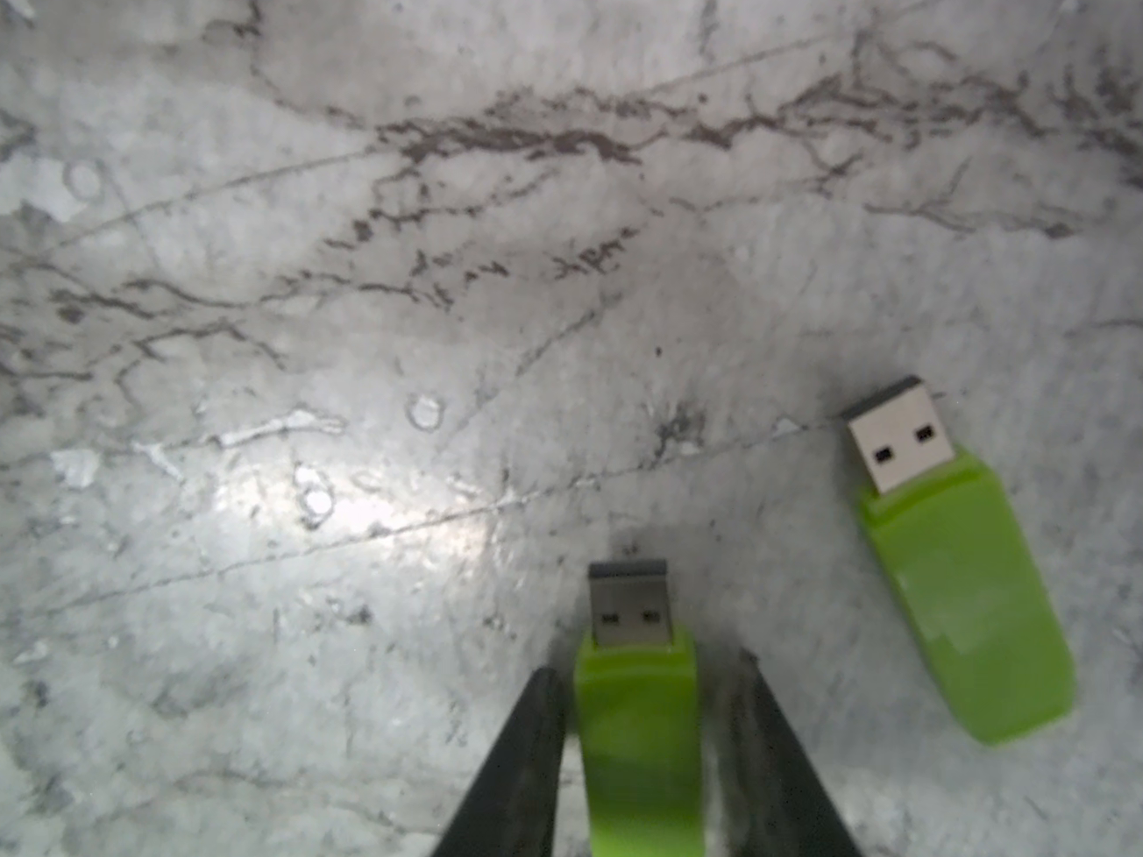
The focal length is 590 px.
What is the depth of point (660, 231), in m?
0.082
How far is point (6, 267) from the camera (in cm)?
8.5
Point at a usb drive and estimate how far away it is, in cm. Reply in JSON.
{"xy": [937, 515], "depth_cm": 8.1}
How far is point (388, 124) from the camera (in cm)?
8.0
